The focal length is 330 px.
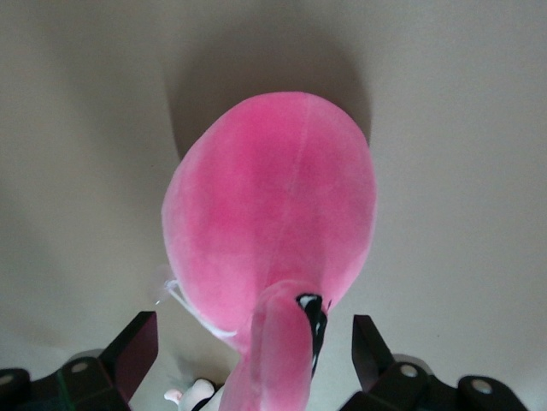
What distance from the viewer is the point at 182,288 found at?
191 mm

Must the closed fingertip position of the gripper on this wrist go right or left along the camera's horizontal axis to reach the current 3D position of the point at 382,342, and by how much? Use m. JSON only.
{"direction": "right", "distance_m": 0.050}

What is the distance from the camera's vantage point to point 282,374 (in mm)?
133

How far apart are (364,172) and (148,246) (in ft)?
0.882

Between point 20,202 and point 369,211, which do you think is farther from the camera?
point 20,202

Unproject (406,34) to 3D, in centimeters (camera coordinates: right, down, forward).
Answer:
(7.9, -10.5, 19.8)

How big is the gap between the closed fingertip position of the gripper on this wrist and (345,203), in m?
0.081

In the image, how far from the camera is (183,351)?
51.6cm

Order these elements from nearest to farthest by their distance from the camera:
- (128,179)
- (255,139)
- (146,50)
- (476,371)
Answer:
(255,139)
(146,50)
(128,179)
(476,371)

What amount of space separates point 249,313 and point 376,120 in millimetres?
159

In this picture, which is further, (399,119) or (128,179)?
(128,179)

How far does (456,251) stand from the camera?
30.1 cm

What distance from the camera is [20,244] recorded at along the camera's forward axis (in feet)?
1.310

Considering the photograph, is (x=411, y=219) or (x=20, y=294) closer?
(x=411, y=219)

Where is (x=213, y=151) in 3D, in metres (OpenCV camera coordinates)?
(-0.034, -0.031, 0.180)

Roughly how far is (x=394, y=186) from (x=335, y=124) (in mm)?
110

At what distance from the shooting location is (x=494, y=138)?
0.230 meters

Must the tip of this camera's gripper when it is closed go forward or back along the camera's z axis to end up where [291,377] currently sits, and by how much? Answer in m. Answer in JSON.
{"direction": "back", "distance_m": 0.030}

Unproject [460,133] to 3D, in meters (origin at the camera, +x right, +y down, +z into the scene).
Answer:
(0.130, -0.053, 0.231)

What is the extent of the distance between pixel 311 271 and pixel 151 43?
18.8cm

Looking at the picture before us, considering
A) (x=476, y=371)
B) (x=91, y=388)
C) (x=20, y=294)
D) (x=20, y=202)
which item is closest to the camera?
(x=91, y=388)

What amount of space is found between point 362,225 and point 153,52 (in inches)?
7.21

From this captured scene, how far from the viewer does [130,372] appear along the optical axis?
126 millimetres

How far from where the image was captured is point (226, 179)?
0.561 feet

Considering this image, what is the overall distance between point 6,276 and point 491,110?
58.7 cm

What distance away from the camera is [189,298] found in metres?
0.186

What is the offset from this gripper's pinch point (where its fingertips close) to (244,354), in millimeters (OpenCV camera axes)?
(-6, 15, 12)
